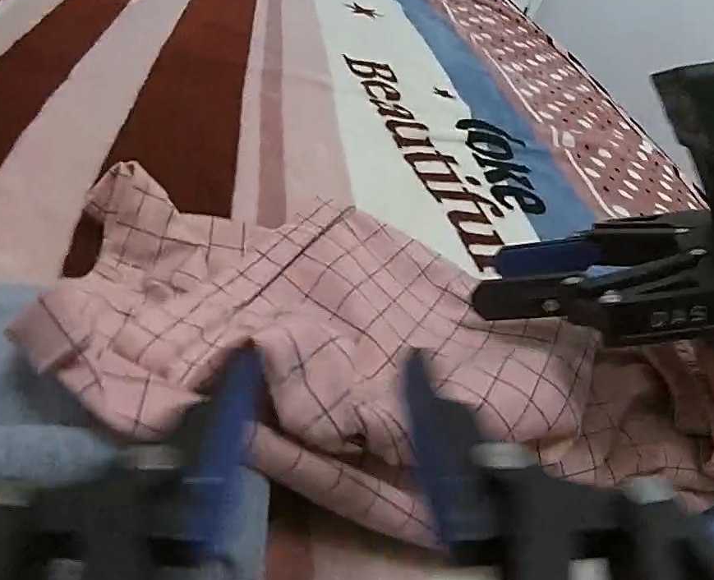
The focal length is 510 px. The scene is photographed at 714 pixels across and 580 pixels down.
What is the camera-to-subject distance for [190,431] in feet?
0.292

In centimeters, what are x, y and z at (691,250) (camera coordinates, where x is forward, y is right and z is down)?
(18.7, 14.8, -1.3)

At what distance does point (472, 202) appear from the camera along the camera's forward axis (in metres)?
0.346

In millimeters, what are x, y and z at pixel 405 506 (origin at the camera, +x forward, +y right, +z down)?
(152, 16, 70)

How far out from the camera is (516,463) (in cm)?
8.5

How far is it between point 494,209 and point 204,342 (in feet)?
0.854

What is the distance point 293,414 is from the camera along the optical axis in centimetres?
13.6

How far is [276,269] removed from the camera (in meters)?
0.207

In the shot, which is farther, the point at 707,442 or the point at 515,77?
the point at 515,77

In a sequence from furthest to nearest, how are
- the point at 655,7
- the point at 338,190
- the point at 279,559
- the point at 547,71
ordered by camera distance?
the point at 655,7 > the point at 547,71 > the point at 338,190 > the point at 279,559

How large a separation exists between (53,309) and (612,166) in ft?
1.760

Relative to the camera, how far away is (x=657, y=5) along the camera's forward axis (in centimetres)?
170.2

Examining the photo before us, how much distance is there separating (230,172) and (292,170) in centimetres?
4.1

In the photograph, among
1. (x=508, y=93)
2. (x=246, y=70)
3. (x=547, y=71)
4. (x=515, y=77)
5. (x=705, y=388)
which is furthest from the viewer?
(x=547, y=71)

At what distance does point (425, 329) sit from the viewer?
0.224m

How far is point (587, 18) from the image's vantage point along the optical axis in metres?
2.143

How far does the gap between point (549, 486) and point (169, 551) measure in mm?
63

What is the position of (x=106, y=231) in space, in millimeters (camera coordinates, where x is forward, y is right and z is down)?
(194, -106, -23)

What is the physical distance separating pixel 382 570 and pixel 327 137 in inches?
10.86

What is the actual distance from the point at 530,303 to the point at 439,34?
0.534 m

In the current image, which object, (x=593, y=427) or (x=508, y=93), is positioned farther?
(x=508, y=93)

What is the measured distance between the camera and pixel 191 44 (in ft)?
1.247

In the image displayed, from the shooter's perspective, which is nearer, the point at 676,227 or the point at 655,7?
the point at 676,227
